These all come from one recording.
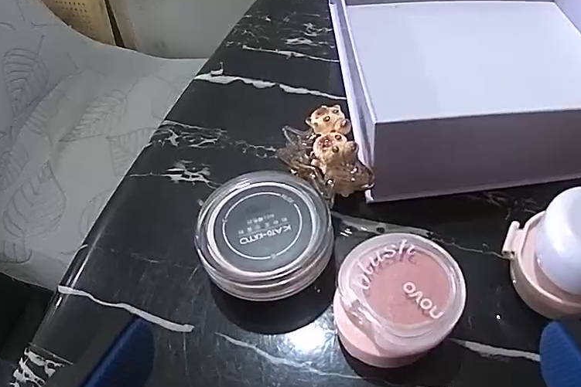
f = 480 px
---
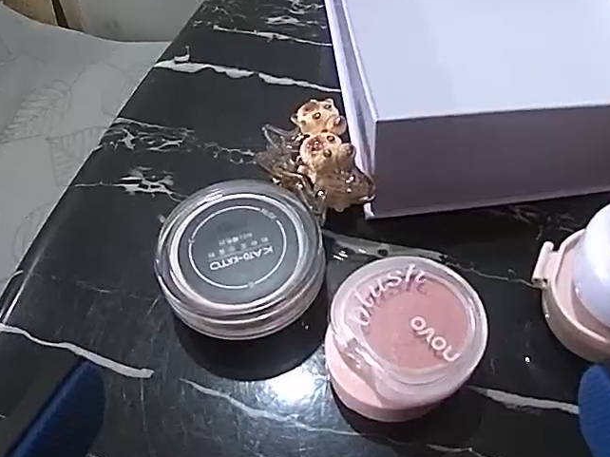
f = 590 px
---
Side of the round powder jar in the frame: right.
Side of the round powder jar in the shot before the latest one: right.
